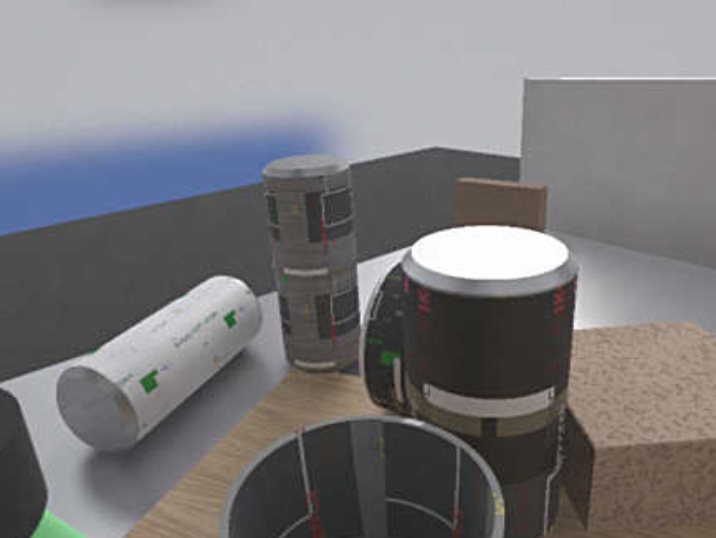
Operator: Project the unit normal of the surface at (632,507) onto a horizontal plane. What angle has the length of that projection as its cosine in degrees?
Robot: 0 deg
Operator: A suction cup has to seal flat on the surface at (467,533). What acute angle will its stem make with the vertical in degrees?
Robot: 85 deg
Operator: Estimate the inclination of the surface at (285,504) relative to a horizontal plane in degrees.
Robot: 86 deg
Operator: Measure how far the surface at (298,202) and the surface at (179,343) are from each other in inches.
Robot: 4.2 in
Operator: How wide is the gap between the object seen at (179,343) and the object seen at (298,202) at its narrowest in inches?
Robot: 0.8 in
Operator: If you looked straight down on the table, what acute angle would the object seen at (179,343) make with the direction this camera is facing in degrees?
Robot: 23 deg
